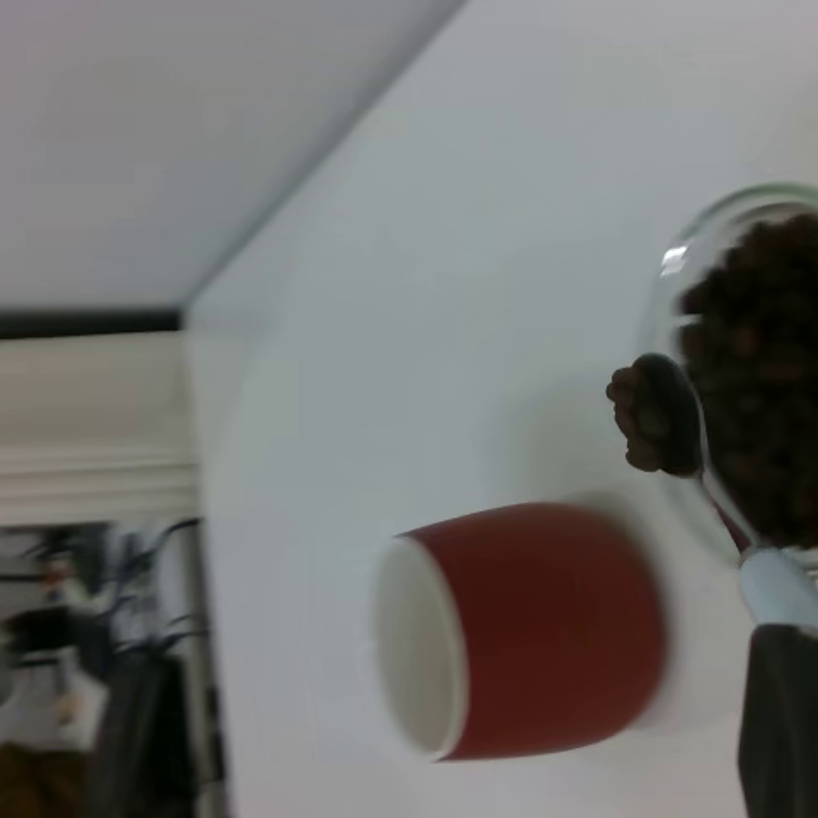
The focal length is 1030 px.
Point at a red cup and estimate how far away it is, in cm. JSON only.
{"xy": [520, 634], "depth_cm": 34.7}
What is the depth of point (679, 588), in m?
0.38
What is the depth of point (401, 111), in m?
0.56
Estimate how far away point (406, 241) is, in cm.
55.9
